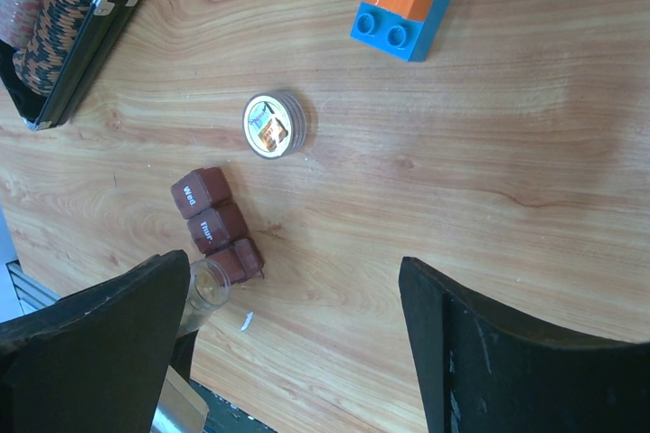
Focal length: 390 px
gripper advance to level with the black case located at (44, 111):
21.1 cm
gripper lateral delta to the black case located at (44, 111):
Left: 23.3 cm
